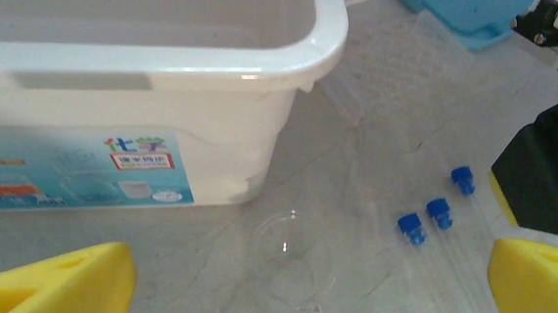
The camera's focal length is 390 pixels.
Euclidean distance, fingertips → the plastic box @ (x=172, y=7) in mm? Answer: Approx. 322 mm
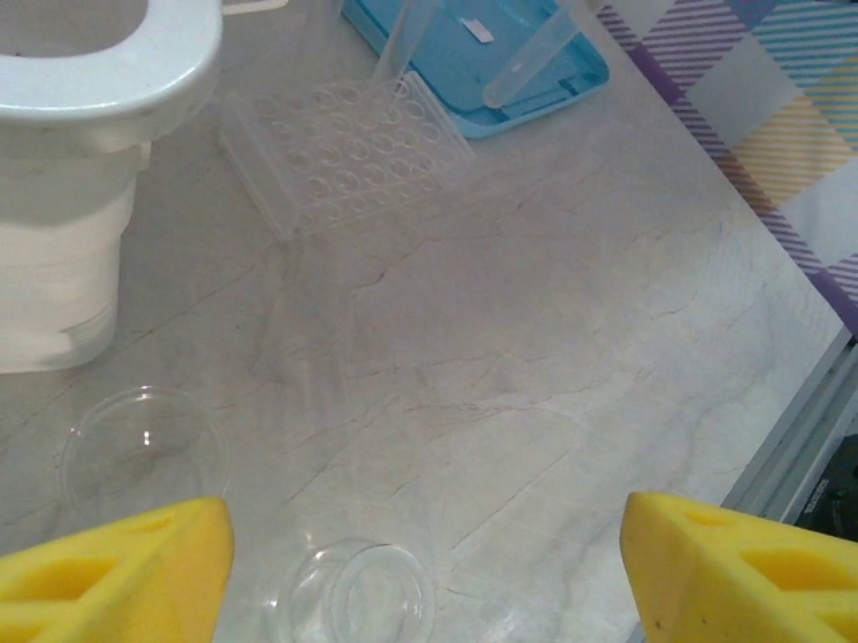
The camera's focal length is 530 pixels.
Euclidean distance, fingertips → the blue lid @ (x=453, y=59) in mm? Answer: Approx. 414 mm
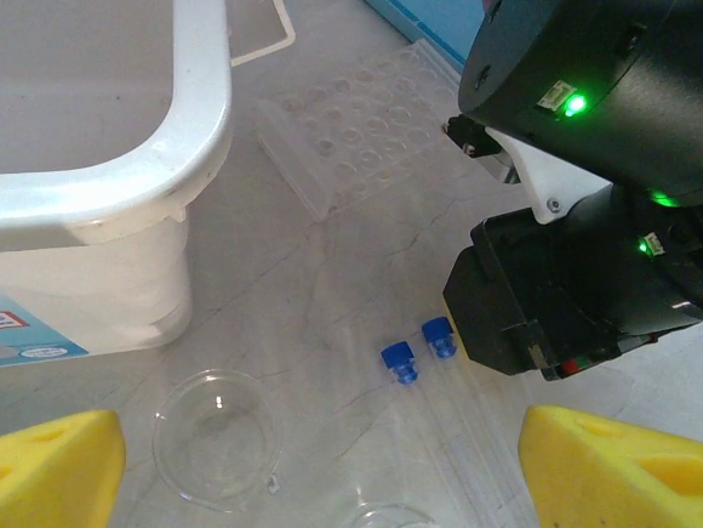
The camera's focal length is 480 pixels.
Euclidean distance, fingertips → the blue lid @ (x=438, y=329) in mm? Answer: Approx. 181 mm
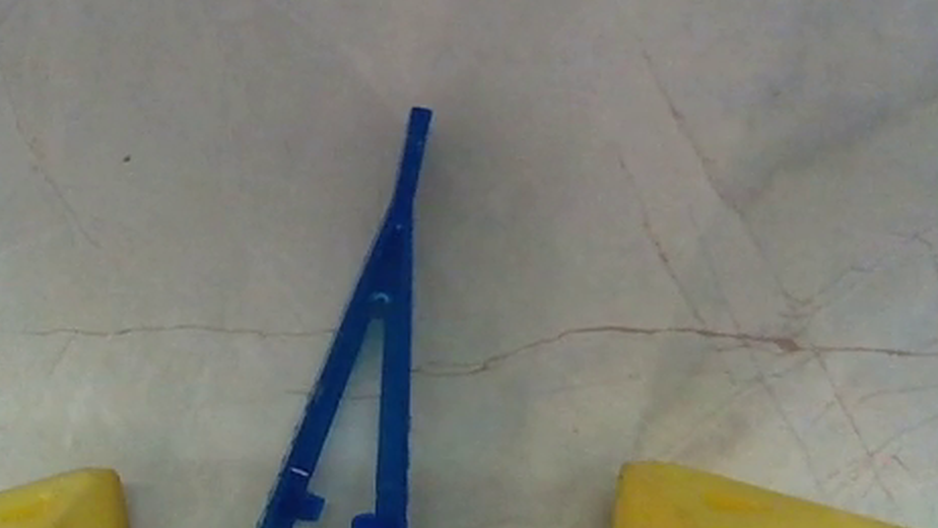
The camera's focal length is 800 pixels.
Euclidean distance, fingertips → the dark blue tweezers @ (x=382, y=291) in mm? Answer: Approx. 26 mm
